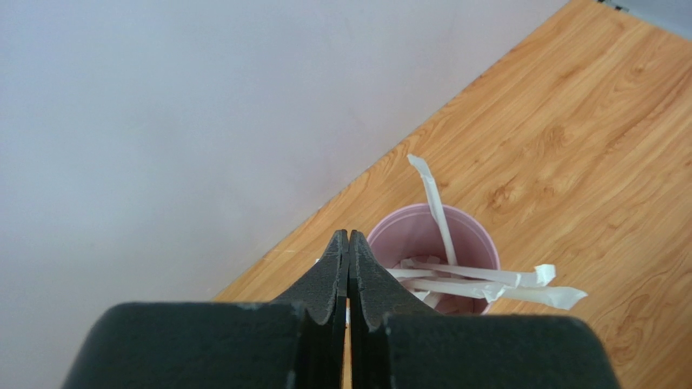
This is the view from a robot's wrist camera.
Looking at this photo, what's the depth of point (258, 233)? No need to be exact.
0.42 m
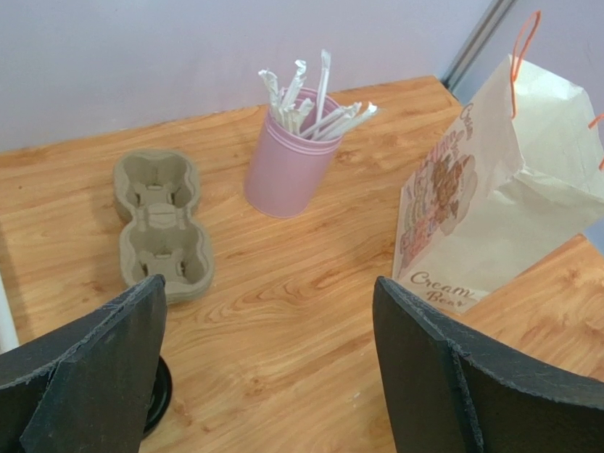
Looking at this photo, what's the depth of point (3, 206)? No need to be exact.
0.57 m
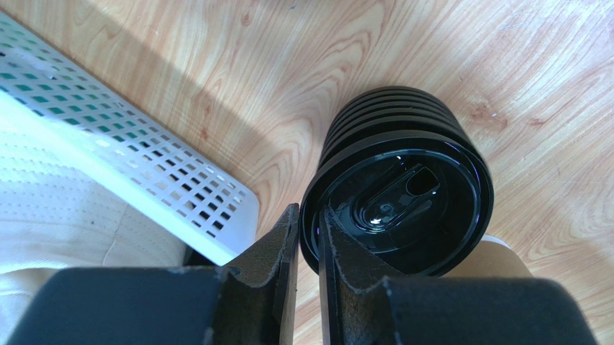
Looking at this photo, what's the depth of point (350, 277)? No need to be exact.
0.07 m
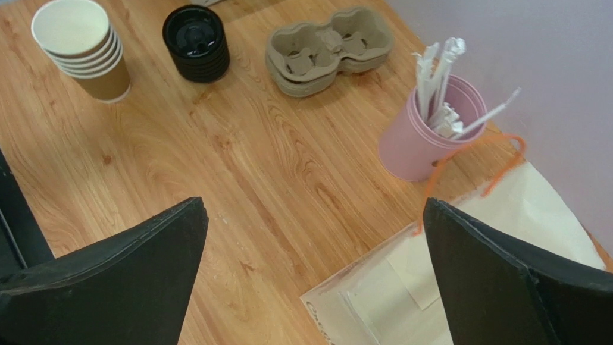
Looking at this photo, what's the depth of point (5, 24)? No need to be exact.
0.63 m
